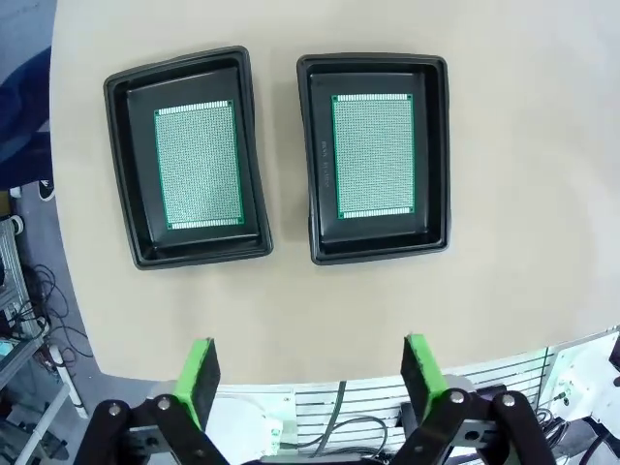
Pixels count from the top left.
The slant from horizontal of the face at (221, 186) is 1 deg.
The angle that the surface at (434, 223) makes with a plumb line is 11 deg.
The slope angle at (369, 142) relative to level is 0 deg.
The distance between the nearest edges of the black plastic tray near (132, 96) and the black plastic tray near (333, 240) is 3.5cm.
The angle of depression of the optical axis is 73 deg.
